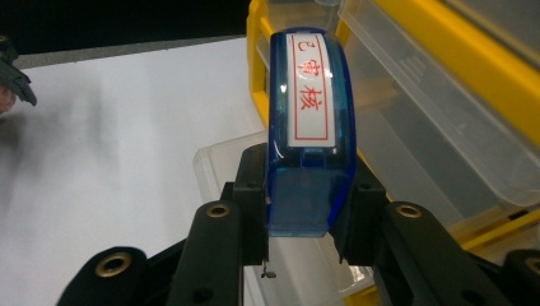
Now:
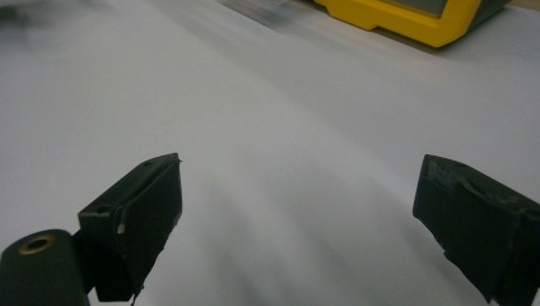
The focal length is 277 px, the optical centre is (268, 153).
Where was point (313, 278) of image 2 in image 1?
out of view
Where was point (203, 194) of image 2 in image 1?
out of view
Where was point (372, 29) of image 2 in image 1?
out of view
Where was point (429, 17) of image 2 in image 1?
out of view
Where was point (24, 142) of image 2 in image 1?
out of view
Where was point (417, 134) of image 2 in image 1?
out of view
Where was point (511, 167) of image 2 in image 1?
out of view
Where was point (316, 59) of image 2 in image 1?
out of view
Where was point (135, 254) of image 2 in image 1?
on the gripper
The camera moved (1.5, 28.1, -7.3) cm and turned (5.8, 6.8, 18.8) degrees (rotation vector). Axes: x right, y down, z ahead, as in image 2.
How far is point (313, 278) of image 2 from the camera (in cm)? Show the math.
Match in image 1: out of view, so can't triangulate
Depth: about 12.4 cm
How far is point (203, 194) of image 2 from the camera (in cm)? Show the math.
Match in image 1: out of view, so can't triangulate
Depth: about 15.7 cm
